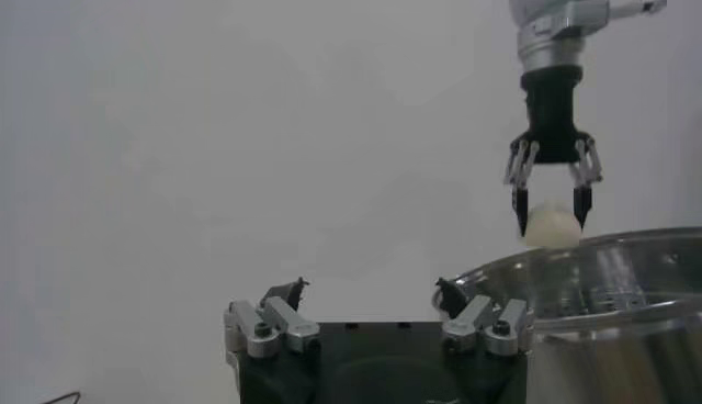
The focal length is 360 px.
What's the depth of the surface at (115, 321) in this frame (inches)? 26 inches
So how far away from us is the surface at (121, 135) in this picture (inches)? 25 inches
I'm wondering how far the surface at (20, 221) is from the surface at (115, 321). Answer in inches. 10 inches
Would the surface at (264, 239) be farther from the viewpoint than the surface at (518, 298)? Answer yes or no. yes
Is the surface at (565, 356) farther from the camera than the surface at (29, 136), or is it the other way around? the surface at (29, 136)
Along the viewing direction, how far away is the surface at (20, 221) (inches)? 25 inches
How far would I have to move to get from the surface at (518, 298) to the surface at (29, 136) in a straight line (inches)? 33 inches
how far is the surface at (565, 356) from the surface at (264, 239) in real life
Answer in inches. 21 inches
